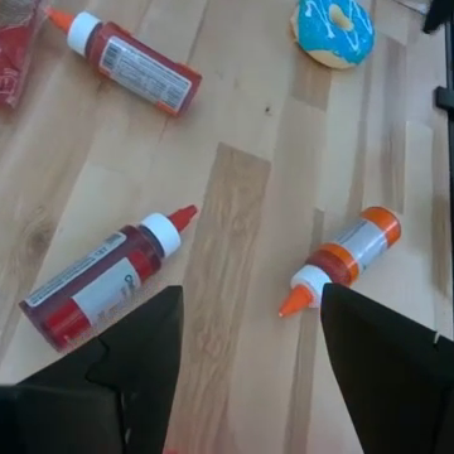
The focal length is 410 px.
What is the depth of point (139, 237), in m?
0.24
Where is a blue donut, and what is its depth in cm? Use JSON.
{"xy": [339, 46], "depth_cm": 37.1}
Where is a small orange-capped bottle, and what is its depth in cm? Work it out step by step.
Position in the image: (342, 257)
Endpoints: (321, 246), (352, 282)
Size in pixels = √((352 - 321)² + (282 - 246)²) = 48 px
Physical size ≈ 3.3 cm
Depth = focal length × physical size / size in pixels = 410 × 3.3 / 48 = 28.2 cm
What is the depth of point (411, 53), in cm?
44.8
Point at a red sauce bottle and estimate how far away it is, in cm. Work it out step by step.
Position in the image: (160, 80)
Endpoints: (106, 76), (130, 35)
Size in pixels = √((130 - 106)² + (76 - 35)²) = 48 px
Physical size ≈ 3.3 cm
Depth = focal length × physical size / size in pixels = 410 × 3.3 / 48 = 28.2 cm
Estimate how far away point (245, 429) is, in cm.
25.8
